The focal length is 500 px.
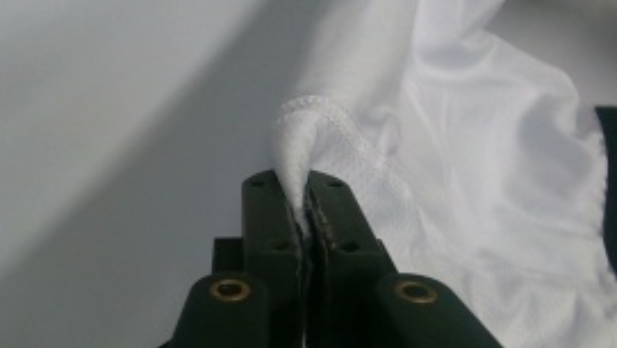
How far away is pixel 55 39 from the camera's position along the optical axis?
6.82 inches

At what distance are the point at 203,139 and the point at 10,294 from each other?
8.3cm

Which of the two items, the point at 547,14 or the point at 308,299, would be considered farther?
the point at 547,14

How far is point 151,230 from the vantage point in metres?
0.16

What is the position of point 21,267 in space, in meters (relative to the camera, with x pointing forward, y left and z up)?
(0.139, 0.086, -0.028)

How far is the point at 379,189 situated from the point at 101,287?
97 mm

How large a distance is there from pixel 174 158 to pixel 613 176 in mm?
216

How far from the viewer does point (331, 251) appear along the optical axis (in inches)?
3.25

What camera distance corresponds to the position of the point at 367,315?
3.13 inches

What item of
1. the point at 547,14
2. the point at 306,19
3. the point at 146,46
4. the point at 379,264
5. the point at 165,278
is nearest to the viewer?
the point at 379,264

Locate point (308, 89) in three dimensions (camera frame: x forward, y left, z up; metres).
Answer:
(0.159, 0.000, 0.027)

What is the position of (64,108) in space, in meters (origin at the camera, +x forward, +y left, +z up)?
(0.164, 0.085, 0.023)

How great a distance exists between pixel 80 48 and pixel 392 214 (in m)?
0.13

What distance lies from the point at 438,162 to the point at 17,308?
167mm

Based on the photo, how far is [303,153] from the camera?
124mm

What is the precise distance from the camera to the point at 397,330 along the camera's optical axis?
0.07 m

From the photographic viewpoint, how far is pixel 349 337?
8.2 centimetres

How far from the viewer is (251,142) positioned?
0.19m

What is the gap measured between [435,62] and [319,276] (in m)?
0.18

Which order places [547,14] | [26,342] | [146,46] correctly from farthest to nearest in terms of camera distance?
1. [547,14]
2. [146,46]
3. [26,342]

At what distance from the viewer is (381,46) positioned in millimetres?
189

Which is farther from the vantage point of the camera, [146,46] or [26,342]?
[146,46]

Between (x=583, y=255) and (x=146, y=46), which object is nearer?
(x=146, y=46)
